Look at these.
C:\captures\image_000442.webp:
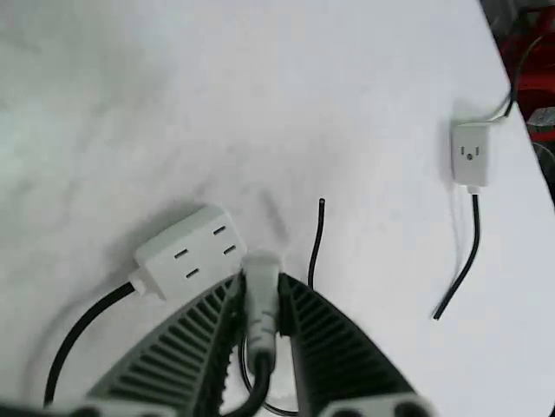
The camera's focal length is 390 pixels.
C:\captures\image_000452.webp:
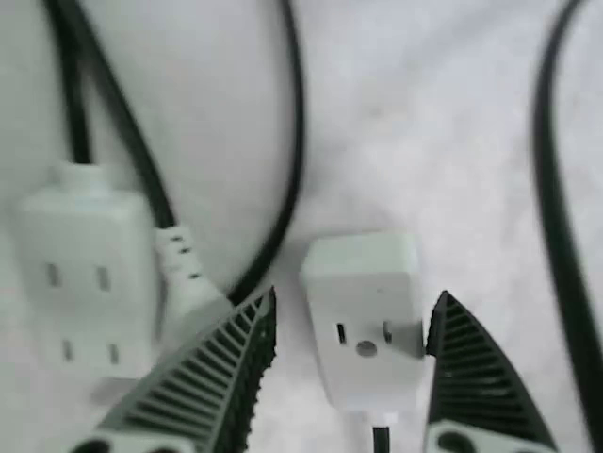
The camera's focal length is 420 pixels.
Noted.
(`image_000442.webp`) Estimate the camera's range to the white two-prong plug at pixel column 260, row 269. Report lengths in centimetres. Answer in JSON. {"value_cm": 12.4}
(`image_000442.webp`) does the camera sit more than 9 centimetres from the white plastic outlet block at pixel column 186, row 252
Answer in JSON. {"value": true}
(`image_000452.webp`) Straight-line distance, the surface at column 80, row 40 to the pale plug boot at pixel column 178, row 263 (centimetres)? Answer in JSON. {"value_cm": 6.1}
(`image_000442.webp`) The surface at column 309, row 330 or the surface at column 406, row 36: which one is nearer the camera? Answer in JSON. {"value": "surface at column 309, row 330"}
